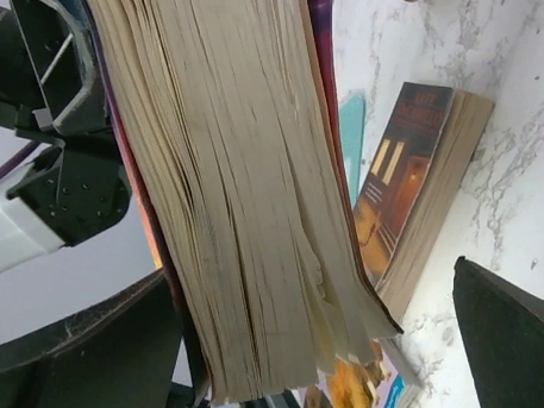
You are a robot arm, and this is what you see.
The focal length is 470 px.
How deep is the dog book at (357, 403) relative to the fingertips, in the gripper's pointing direction?
A: 46mm
B: 26mm
C: 15mm
D: 9mm
A: 46mm
Where's the dog book at (357, 403) relative to the claw, left or right?
A: right
B: left
A: right
